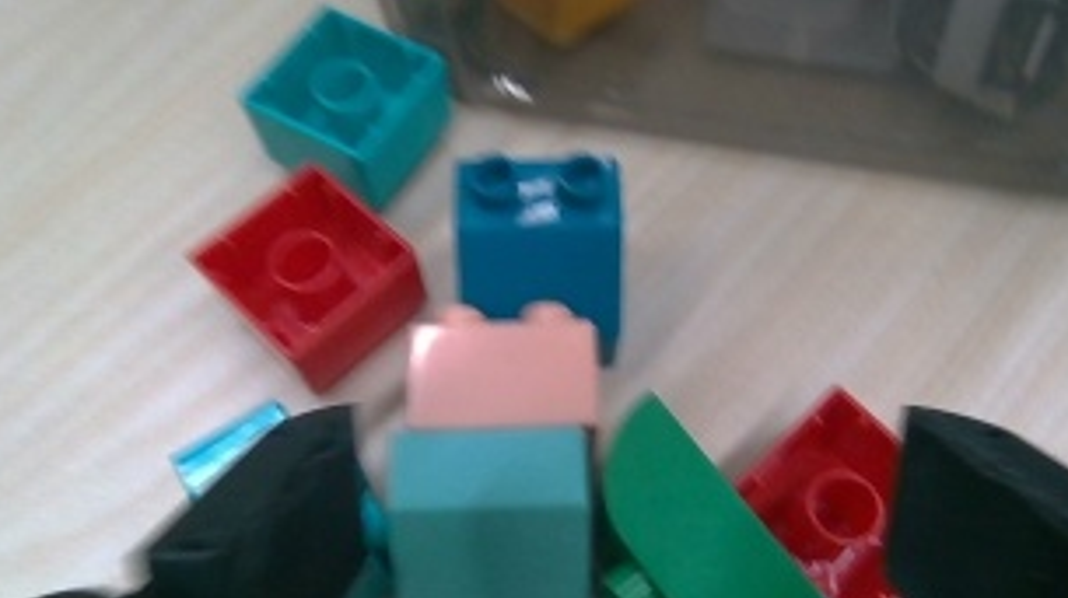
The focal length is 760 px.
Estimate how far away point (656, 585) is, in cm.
11.6
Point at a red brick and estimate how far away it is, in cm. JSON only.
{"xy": [835, 498], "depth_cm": 13.4}
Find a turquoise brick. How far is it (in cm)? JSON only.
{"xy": [348, 103], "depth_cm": 16.9}
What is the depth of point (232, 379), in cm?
16.2
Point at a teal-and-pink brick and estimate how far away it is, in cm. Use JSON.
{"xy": [498, 477], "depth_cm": 12.1}
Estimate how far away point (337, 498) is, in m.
0.09
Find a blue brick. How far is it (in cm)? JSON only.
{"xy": [537, 243], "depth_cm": 14.3}
